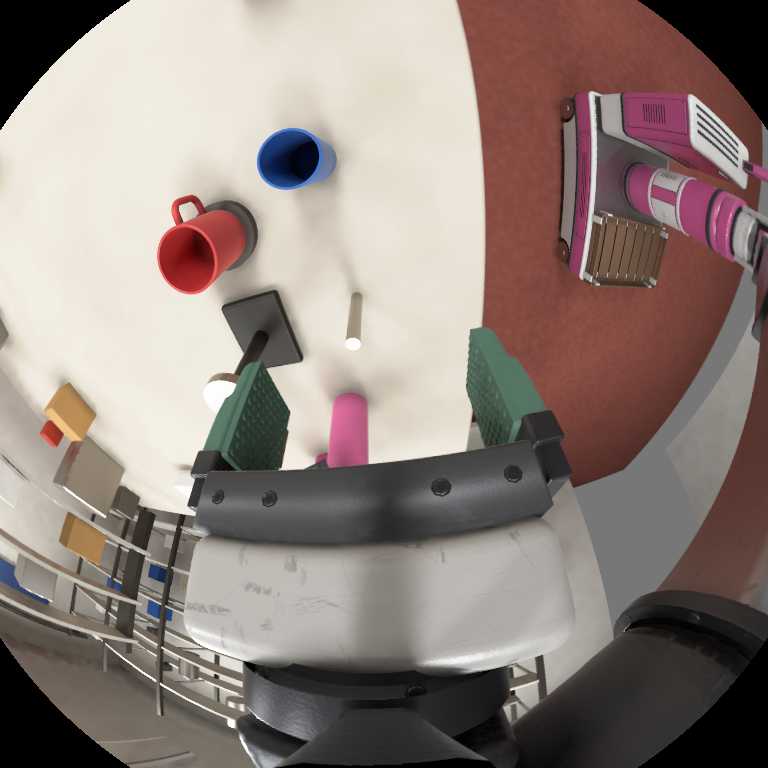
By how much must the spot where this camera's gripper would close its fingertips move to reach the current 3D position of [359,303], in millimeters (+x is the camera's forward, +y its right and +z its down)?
(296, -32, -124)

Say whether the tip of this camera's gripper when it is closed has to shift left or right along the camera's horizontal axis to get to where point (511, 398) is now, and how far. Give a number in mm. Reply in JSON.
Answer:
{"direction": "right", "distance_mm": 49}

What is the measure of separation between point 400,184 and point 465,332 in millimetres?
300

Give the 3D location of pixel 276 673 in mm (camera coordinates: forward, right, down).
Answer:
(32, -22, 61)

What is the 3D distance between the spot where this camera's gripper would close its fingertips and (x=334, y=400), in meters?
0.502

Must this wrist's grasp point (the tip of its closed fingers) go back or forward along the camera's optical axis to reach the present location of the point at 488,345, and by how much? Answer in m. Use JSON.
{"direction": "back", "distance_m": 0.028}

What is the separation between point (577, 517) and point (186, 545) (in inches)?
225.82

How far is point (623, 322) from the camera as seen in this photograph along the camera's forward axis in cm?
138.1

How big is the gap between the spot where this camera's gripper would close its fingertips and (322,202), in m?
0.349

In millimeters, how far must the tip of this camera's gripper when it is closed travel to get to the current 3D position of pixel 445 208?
360

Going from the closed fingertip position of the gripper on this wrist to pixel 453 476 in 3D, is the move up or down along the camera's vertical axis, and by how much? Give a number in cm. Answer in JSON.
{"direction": "down", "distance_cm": 2.6}

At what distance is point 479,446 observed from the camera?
2.001 meters

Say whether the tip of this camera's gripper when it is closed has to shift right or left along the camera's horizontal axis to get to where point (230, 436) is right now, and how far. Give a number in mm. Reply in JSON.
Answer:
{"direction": "left", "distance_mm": 49}

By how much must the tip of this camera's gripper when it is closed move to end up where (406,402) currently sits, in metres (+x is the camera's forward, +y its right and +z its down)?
(0.521, 0.060, 0.048)

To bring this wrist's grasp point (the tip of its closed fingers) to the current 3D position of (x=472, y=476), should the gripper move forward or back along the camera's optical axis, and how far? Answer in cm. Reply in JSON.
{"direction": "back", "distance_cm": 7.1}

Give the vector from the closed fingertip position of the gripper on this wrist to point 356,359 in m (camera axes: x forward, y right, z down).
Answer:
(0.425, -0.048, -0.045)

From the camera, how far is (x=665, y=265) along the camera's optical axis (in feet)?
3.409

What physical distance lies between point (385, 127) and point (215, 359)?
0.548m

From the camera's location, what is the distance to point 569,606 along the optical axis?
3.4 cm

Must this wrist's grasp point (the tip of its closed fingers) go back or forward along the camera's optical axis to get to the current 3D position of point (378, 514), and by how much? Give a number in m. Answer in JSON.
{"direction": "back", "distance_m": 0.074}
